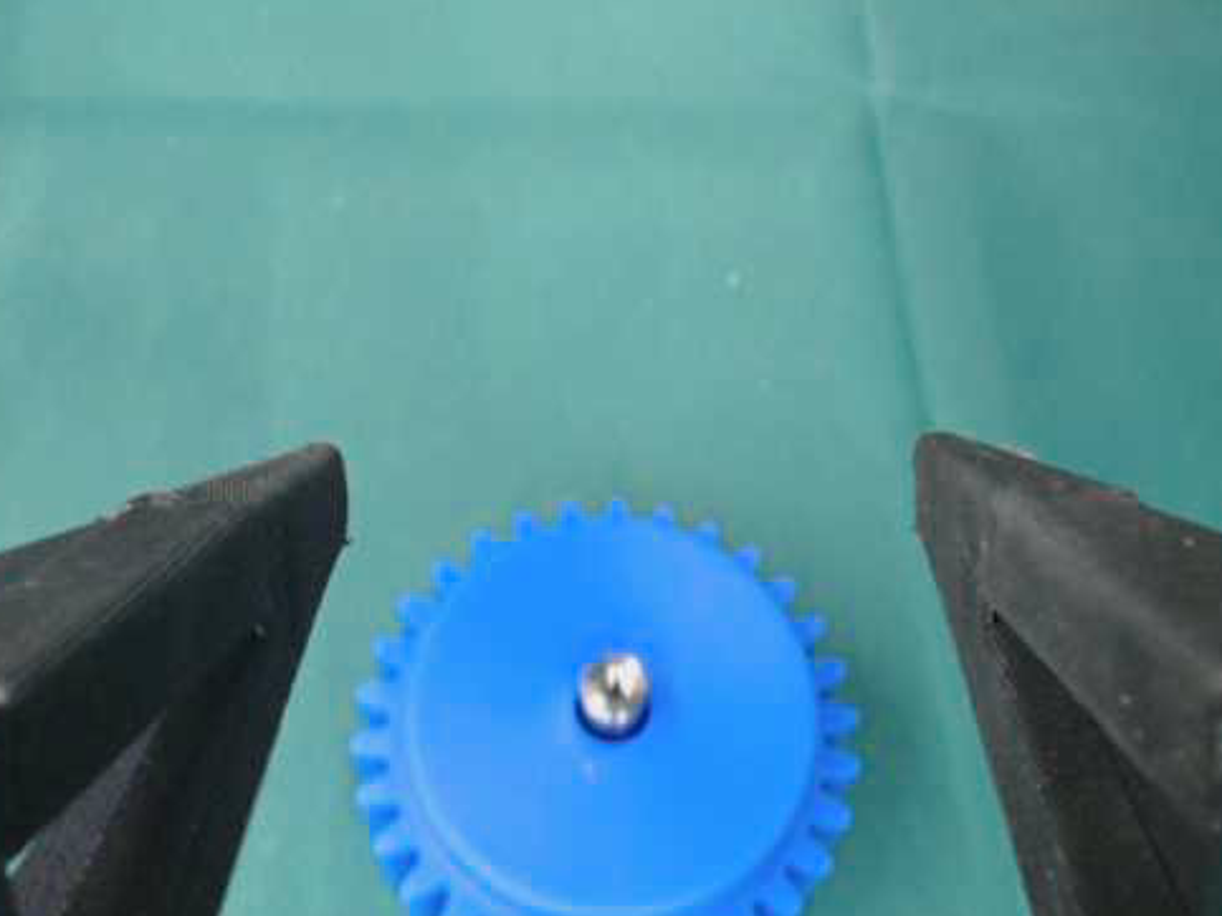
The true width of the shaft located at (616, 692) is 0.011 m.
